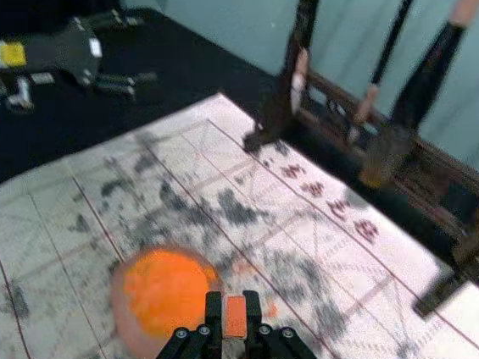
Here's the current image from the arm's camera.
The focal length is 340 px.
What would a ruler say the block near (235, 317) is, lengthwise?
1.8 cm
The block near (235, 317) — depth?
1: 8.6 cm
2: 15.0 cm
2
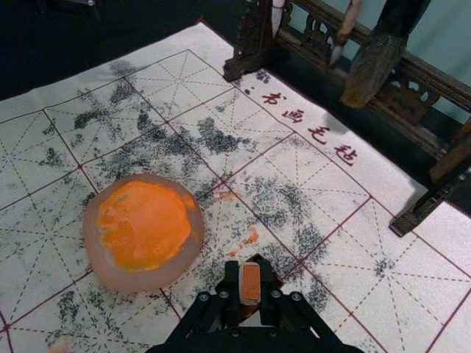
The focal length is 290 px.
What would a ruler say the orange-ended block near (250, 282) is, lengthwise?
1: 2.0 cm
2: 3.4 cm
1
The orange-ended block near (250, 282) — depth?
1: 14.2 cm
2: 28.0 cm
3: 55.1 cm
1
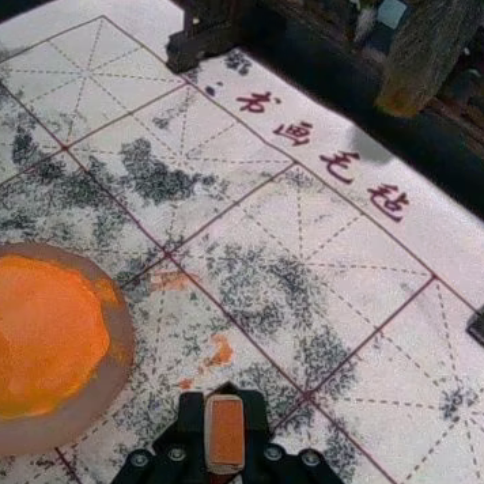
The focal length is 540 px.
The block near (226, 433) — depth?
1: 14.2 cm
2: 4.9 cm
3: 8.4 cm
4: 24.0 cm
1
